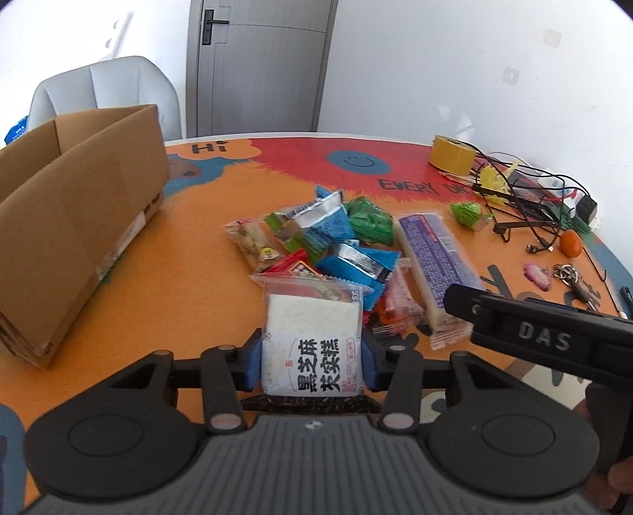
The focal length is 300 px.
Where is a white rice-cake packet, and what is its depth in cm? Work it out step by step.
Location: (312, 337)
Edges: (262, 339), (361, 339)
Size in the image = 361 - 262 = 99 px
True size ≈ 4.4 cm
Depth = focal length · true size / size in the image = 300 · 4.4 / 99 = 13.3 cm
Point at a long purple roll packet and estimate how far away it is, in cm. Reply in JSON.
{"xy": [435, 261], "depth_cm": 20.5}
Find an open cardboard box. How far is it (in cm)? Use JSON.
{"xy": [75, 214], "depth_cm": 12.7}
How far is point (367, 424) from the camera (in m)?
0.058
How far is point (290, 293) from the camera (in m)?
0.134
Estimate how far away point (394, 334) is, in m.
0.181
